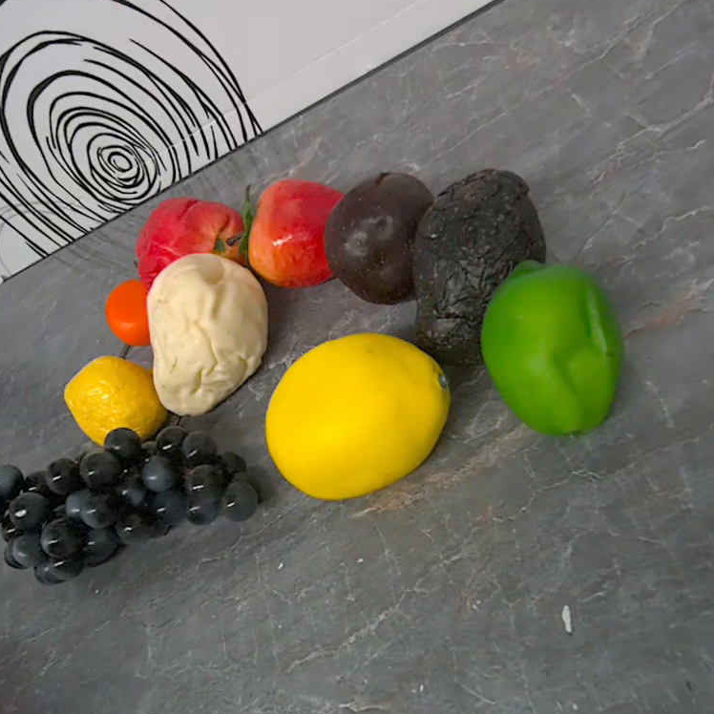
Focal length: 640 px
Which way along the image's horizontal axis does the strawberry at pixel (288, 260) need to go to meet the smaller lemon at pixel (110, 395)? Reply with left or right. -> Left
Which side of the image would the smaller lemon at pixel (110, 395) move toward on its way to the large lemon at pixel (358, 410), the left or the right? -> Right
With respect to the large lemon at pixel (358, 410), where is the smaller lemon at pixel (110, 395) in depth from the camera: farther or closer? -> Farther
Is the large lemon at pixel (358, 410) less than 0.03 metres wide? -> No
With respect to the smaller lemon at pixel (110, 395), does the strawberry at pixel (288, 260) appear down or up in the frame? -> Up
